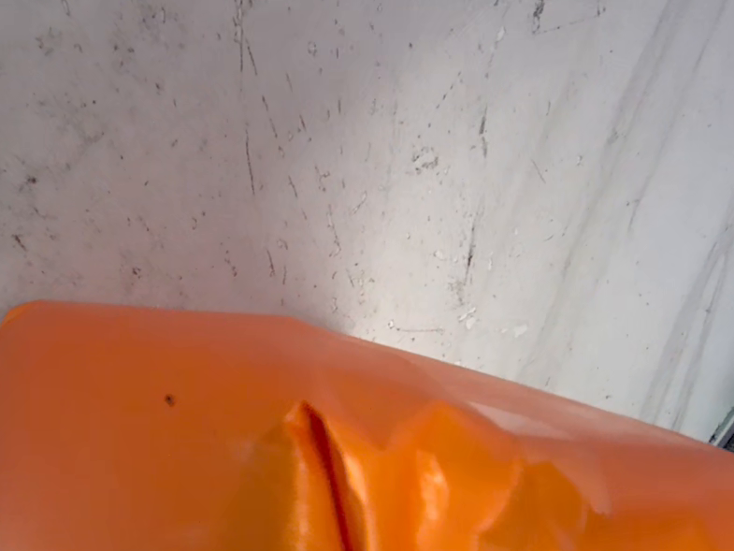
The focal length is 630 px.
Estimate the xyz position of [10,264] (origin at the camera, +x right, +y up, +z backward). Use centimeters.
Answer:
(-10.2, 0.4, -16.4)

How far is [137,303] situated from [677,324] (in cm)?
34.2

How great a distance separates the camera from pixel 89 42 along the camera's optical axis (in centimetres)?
17.8

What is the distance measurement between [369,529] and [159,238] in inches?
5.62

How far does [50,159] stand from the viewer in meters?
0.17

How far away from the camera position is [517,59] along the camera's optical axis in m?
0.31

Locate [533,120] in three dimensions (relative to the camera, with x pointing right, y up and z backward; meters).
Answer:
(0.069, 0.063, -0.318)

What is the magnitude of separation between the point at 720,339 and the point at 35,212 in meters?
0.43

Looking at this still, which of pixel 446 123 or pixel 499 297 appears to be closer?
pixel 446 123

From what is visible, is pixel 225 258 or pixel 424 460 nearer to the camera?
pixel 424 460

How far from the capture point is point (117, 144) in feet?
0.61

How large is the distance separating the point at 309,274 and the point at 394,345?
0.05 meters

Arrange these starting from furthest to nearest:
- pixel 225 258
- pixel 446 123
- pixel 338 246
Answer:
1. pixel 446 123
2. pixel 338 246
3. pixel 225 258

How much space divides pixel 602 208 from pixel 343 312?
0.565 ft

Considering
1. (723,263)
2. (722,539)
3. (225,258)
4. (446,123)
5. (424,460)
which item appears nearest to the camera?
(424,460)

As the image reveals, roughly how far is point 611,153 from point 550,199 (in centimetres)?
5.3

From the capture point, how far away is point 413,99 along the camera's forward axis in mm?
267

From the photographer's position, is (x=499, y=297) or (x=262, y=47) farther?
(x=499, y=297)

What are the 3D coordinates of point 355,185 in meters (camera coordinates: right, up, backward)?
(-0.007, 0.031, -0.250)

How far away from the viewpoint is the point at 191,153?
0.20 meters

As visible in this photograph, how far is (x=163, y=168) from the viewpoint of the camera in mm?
195

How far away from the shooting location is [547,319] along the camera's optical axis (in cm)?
33.8

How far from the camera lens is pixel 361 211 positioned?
0.827 ft
